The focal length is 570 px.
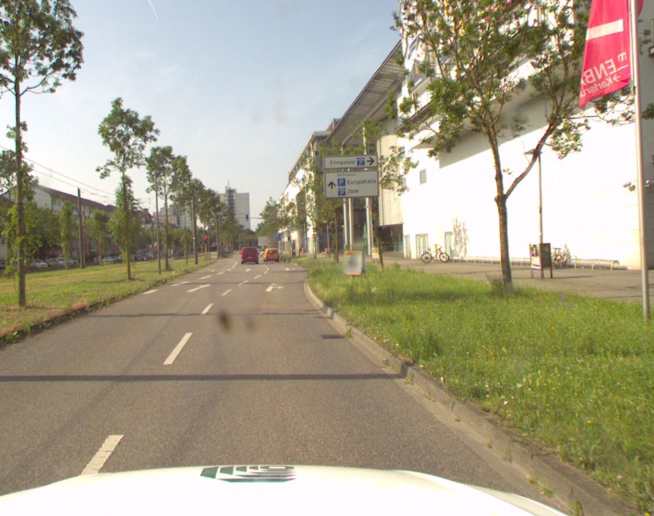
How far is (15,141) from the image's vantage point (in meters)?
12.9

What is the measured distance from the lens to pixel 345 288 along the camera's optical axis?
16.0 meters

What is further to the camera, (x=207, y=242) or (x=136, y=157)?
(x=207, y=242)

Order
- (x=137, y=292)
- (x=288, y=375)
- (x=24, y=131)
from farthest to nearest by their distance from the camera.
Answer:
(x=137, y=292) → (x=24, y=131) → (x=288, y=375)

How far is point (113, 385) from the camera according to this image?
6316 mm

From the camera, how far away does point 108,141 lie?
24616mm

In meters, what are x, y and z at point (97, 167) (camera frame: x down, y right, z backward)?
(-4.17, -10.91, -25.32)

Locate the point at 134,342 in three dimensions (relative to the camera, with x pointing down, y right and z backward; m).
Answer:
(1.43, -3.35, -9.40)

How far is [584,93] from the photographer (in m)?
11.1

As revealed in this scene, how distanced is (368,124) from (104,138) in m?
12.1

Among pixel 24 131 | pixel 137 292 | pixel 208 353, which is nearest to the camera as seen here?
pixel 208 353

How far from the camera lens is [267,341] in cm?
958

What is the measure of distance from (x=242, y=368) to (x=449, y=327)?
122 inches

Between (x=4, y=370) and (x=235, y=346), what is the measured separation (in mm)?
3392

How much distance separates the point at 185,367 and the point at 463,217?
35546mm

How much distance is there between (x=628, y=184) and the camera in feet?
78.6

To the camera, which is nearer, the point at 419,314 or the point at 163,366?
the point at 163,366

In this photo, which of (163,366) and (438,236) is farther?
(438,236)

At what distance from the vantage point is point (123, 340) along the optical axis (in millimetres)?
9455

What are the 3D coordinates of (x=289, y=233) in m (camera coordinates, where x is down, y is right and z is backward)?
(-3.13, -5.67, -75.80)

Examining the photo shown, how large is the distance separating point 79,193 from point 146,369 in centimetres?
5455

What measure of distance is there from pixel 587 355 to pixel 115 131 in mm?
23735

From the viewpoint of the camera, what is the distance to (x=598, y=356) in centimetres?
643
